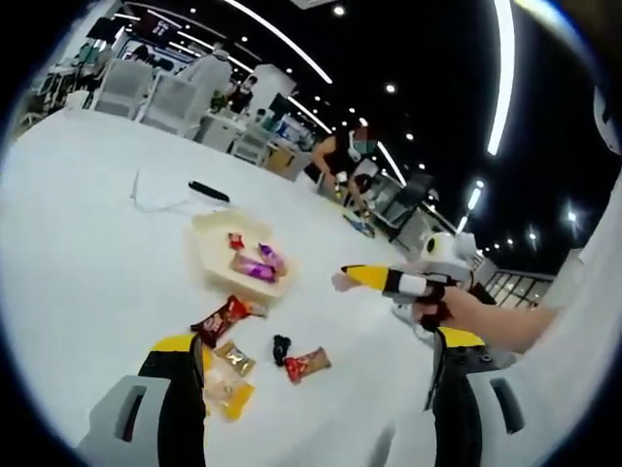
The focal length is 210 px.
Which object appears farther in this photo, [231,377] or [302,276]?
[302,276]

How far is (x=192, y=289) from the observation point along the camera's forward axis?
236 mm

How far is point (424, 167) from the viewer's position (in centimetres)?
479.1

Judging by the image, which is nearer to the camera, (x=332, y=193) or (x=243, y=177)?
(x=243, y=177)

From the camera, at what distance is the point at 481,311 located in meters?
0.205

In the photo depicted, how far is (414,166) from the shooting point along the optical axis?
199.17 inches

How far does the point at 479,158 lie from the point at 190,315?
15.181 feet

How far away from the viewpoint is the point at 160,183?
1.175 ft

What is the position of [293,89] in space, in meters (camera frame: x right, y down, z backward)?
(-0.600, -4.134, -4.649)

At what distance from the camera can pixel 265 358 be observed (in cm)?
22.4

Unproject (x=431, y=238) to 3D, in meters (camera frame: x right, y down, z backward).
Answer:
(0.176, 0.000, -0.277)

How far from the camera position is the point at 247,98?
10.306ft

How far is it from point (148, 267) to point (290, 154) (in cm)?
448.9

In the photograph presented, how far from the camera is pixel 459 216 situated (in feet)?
15.704

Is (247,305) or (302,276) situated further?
(302,276)

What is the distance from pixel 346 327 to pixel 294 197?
755 millimetres

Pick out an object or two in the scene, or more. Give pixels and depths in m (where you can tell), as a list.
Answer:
- red-wrapped snack [219, 319]: 0.215 m
- tabletop [87, 243]

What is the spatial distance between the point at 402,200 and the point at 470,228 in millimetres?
4234
